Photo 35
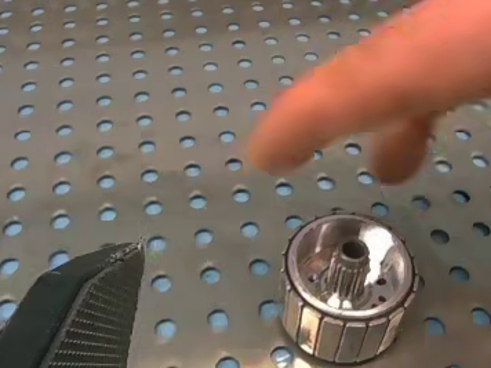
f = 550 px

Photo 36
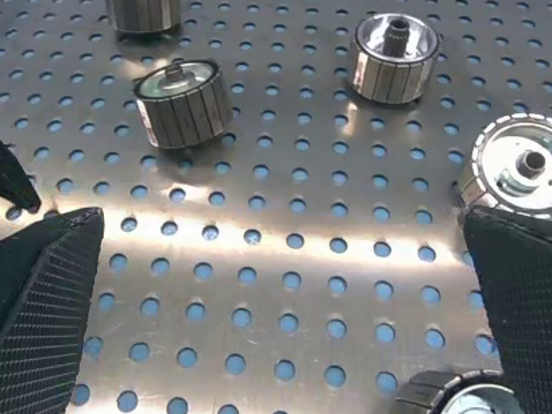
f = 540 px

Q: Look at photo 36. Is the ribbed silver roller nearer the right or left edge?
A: left
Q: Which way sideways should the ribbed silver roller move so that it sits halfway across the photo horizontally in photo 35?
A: left
